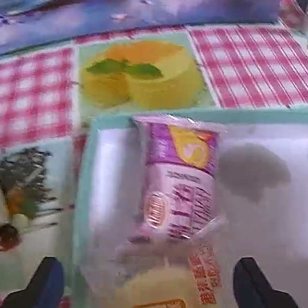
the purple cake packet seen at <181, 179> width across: 4.1 cm.
